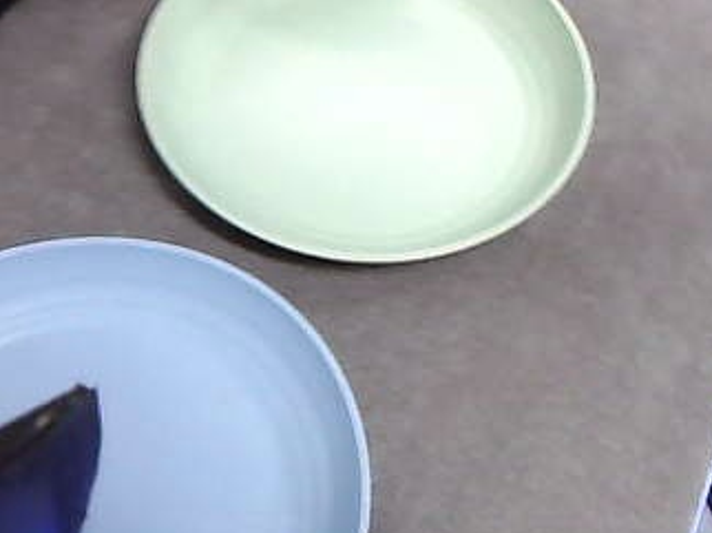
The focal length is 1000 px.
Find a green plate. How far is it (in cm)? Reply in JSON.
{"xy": [365, 105], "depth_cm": 46.5}
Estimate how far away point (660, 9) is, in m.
0.525
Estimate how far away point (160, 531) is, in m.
0.346
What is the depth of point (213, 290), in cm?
38.2
